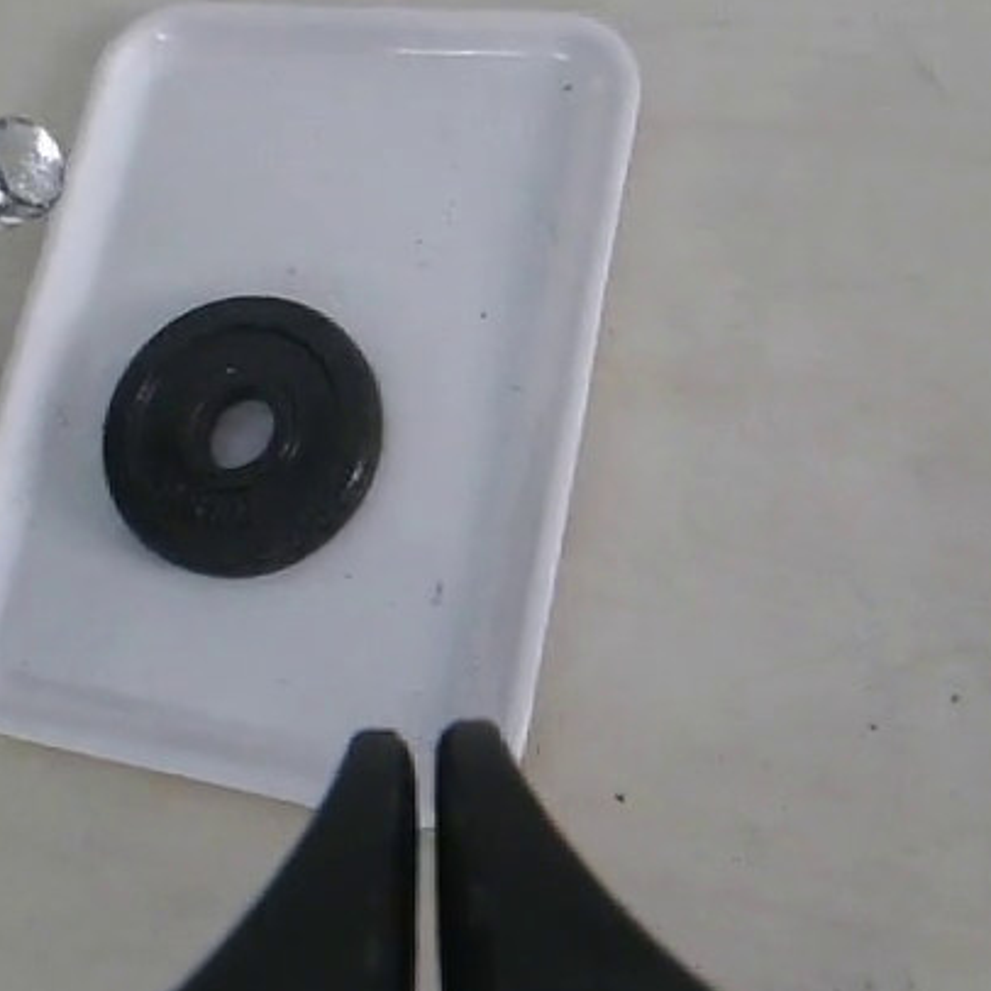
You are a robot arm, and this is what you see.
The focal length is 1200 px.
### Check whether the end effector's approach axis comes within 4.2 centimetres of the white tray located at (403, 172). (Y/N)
Y

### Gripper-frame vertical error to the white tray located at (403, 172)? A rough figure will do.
Move the gripper 0.03 metres up.

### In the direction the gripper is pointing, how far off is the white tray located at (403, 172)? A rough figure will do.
Around 0.32 metres to go.

